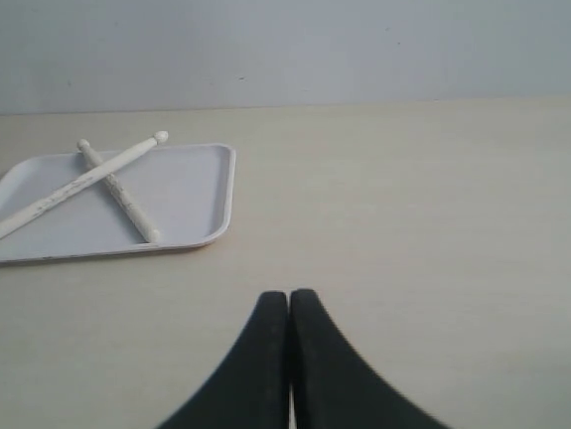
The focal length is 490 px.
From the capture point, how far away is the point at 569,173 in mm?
514

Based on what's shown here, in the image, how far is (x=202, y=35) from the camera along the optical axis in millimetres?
643

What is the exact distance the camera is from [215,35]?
64.1cm

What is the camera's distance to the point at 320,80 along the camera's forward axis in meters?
0.671

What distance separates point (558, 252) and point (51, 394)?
400 mm

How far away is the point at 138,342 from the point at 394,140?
0.380 meters

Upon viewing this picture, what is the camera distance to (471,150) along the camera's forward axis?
565 millimetres

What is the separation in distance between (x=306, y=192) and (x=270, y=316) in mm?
413

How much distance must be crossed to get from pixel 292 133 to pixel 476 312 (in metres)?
0.340

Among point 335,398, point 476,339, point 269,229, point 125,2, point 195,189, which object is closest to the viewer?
point 335,398

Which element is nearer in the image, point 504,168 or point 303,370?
point 303,370

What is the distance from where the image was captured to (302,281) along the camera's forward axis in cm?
40.2

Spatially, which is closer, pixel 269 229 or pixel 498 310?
pixel 498 310

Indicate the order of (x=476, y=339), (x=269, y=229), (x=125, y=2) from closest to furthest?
1. (x=476, y=339)
2. (x=269, y=229)
3. (x=125, y=2)

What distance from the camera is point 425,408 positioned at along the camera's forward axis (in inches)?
12.10

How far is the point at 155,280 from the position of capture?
0.414m

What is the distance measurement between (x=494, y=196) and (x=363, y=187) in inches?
4.96

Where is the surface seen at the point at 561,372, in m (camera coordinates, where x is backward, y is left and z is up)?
(-0.323, -0.176, -0.101)

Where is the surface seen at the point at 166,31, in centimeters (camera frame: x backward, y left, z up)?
(-64.3, 15.9, 24.5)

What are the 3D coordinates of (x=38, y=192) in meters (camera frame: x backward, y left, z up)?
(-0.539, 0.273, 0.025)

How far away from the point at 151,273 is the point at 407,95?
0.439 m

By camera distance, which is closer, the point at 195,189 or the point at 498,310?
the point at 498,310

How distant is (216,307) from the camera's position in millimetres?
384
